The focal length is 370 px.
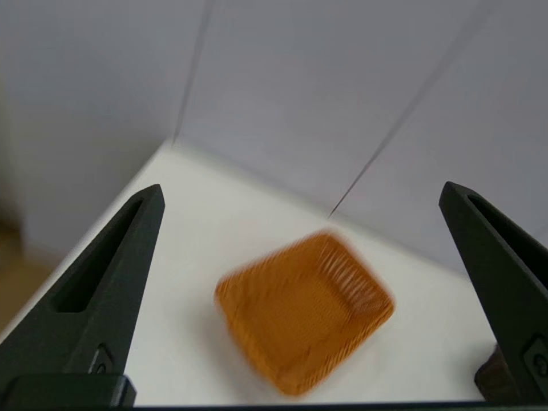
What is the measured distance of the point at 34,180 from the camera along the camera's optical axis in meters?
1.02

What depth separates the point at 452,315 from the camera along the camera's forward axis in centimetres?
80.8

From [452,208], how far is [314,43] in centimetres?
56.6

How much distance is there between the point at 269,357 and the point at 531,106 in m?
0.60

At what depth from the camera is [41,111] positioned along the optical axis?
2.756ft

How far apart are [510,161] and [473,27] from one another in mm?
267

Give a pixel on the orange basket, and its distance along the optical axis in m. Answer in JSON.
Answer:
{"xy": [303, 311], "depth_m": 0.674}

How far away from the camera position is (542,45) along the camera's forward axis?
0.55 meters

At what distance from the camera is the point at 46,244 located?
1234 mm

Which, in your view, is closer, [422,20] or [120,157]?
[422,20]

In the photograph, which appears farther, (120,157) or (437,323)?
(120,157)

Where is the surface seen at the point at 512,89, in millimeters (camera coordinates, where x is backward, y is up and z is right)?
(-597, 191, 394)

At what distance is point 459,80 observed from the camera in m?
0.60

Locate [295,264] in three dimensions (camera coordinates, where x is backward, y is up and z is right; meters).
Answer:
(-0.689, -0.110, 0.040)

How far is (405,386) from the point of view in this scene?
0.65 meters

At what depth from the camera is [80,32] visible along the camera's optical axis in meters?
0.69

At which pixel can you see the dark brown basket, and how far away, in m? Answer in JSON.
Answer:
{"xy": [491, 379], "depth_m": 0.683}

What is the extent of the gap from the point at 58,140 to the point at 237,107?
1.563 ft

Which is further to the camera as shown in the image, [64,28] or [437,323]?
[437,323]
